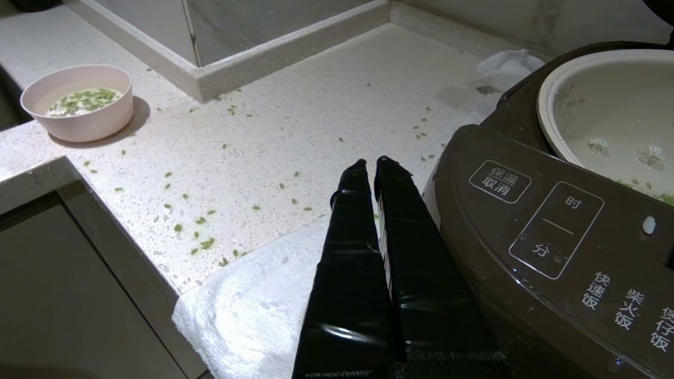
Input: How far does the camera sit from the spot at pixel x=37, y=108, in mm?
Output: 488
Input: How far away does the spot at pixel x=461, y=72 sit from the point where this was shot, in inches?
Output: 24.9
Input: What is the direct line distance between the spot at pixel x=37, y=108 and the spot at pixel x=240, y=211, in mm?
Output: 300
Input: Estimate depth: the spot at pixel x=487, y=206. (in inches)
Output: 6.3
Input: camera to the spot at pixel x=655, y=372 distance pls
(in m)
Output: 0.112
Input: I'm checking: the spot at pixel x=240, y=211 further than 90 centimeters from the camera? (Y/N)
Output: N
